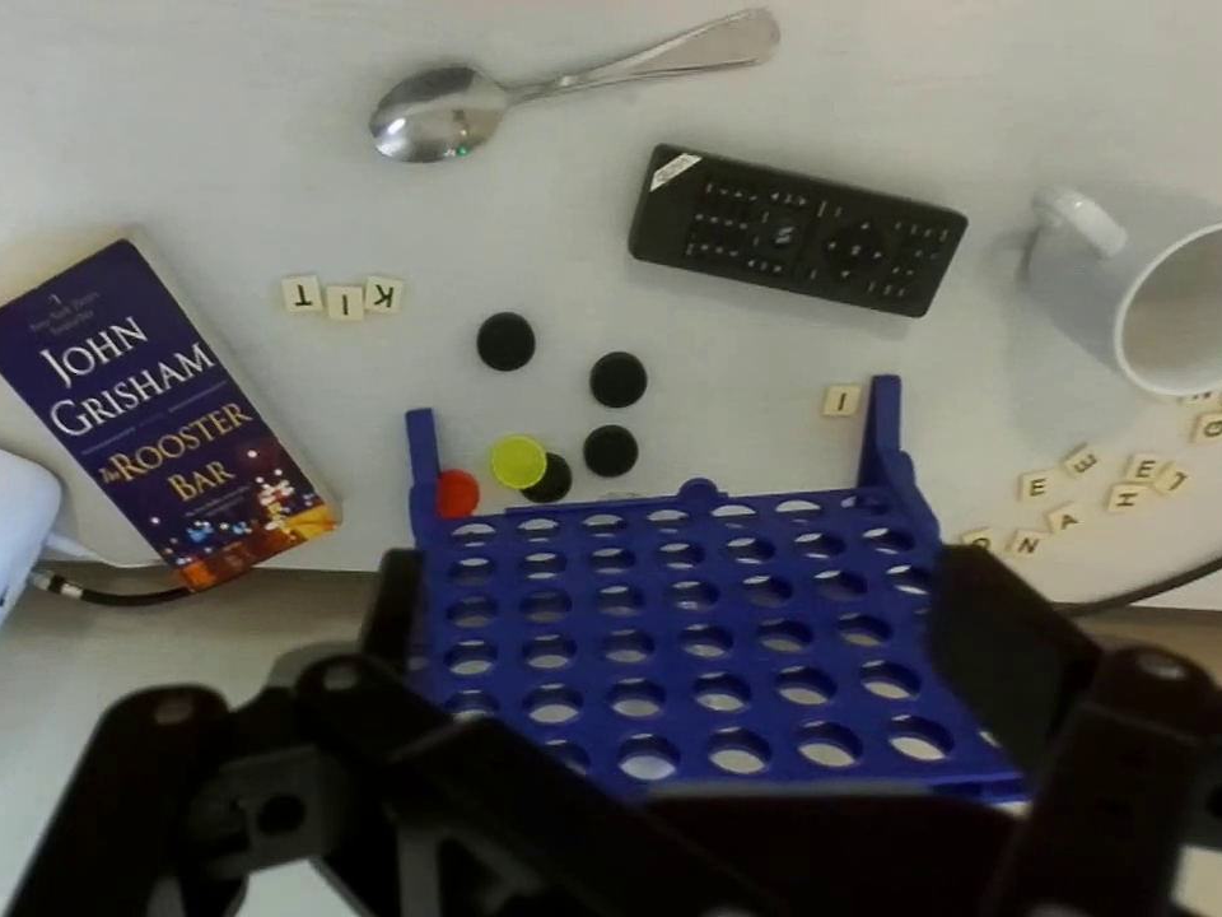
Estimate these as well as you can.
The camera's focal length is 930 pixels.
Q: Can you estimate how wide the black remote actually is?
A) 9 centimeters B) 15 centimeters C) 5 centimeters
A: C
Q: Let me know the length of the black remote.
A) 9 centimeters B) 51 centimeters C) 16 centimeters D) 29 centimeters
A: C
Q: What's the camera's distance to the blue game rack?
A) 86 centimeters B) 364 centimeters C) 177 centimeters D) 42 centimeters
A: D
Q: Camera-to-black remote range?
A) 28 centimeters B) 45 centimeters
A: B
